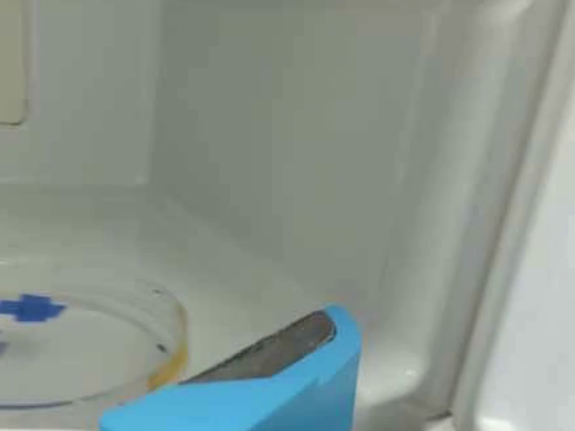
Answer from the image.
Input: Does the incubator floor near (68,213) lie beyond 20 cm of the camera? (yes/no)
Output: yes
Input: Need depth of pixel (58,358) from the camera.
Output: 19.4 cm
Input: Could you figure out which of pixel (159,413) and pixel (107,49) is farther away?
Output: pixel (107,49)
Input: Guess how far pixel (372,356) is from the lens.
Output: 22.6 cm
